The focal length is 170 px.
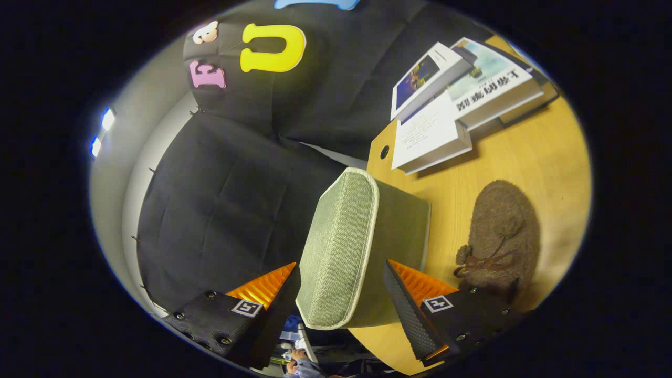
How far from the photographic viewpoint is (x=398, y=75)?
0.412 metres

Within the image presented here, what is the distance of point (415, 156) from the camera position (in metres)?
0.267

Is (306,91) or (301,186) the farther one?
(301,186)

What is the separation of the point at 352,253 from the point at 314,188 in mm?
853

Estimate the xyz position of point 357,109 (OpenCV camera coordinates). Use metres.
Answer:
(0.068, -0.419, 0.641)

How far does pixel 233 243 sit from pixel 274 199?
0.393 m

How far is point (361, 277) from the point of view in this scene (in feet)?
0.614

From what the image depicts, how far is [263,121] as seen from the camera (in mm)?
922

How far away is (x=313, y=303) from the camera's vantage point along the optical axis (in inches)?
7.00

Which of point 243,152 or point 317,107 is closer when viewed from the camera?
point 317,107

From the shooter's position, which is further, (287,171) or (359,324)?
(287,171)

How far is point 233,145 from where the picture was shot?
95.5 cm

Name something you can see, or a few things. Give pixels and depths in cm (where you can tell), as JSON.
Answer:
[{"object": "tabletop", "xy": [525, 157]}, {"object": "books", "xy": [457, 105], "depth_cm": 17.6}]

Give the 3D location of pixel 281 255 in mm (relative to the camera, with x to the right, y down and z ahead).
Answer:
(-336, 389, 880)

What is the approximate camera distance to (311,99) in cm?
65.7

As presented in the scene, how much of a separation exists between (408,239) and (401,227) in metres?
0.025

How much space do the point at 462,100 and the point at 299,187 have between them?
0.952 m

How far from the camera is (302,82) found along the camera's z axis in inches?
22.19
